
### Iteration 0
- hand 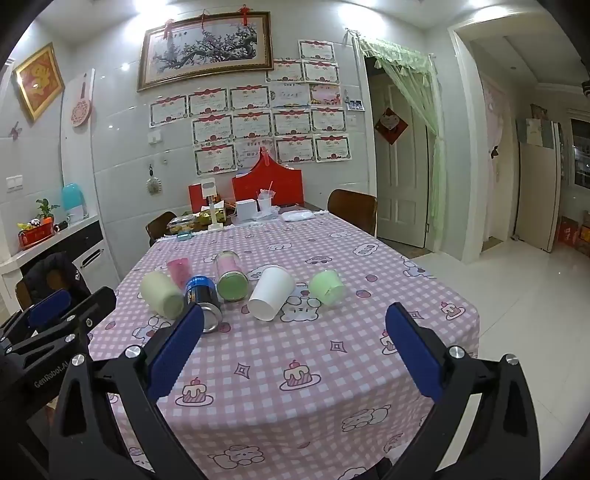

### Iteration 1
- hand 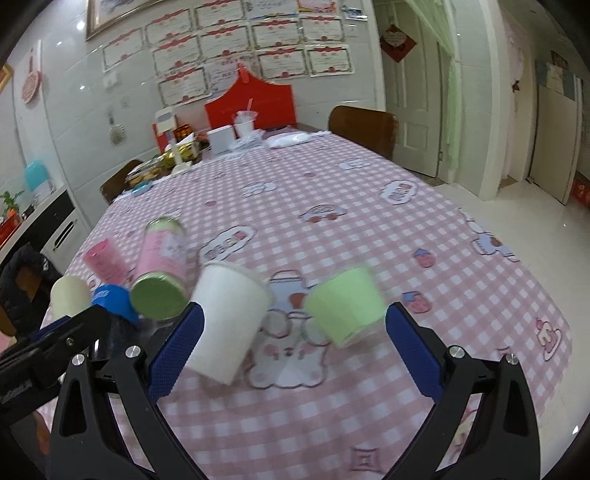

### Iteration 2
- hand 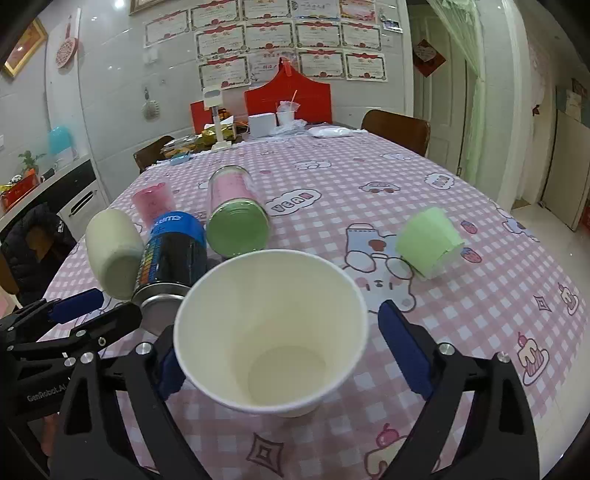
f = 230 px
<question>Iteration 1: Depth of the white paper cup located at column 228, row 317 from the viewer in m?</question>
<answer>0.156</answer>
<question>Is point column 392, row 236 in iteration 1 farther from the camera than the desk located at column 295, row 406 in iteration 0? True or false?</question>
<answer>True</answer>
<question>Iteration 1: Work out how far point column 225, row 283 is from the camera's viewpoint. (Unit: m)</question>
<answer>0.168</answer>
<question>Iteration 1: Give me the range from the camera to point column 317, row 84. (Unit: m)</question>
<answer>1.080</answer>
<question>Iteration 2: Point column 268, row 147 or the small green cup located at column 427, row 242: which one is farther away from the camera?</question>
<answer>point column 268, row 147</answer>
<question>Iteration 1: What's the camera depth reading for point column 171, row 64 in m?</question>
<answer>0.785</answer>
